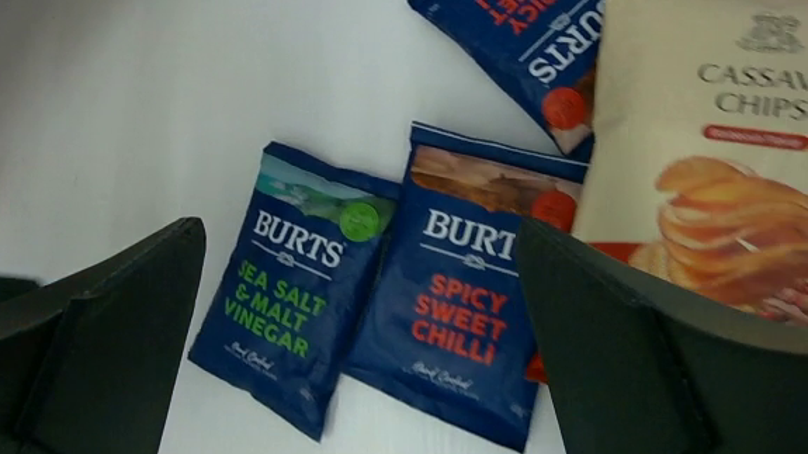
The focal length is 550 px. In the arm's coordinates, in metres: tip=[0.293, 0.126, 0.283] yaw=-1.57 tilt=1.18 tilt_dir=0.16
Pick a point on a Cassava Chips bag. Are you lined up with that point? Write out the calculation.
Cassava Chips bag: pixel (697, 189)
Where the gripper would land if it went straight down: (497, 284)
Error right in the picture ≈ 0.124 m
Error up in the picture ≈ 0.049 m
Picture right, in the arm's axes = (cos(yaw), sin(yaw)) = (cos(-1.57), sin(-1.57)) = (0.001, -1.000)
Picture up, in the arm's axes = (-sin(yaw), cos(yaw)) = (1.000, 0.001)
Move = error right × picture right + error up × picture up = 0.124 × (0.001, -1.000) + 0.049 × (1.000, 0.001) = (0.049, -0.124) m
Target = tip + move = (0.293, 0.126) + (0.049, -0.124) = (0.342, 0.002) m
Distance to move = √(0.049² + (-0.124)²) = 0.133 m
Lined up (within 0.02 m)? 0.133 ≥ 0.02, so no
